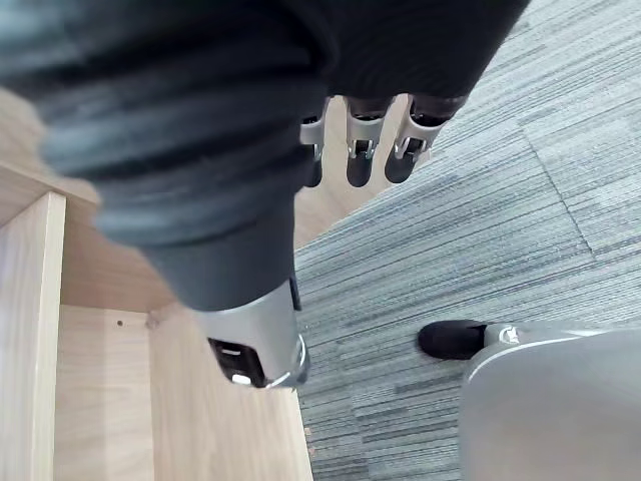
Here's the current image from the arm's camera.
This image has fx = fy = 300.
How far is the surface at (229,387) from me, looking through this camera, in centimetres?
66.4 cm
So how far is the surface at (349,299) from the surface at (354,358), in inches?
4.9 in
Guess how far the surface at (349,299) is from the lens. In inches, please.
26.3 in
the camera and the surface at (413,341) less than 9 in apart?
no
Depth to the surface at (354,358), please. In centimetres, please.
63.1 cm
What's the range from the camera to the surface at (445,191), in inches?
25.0 in
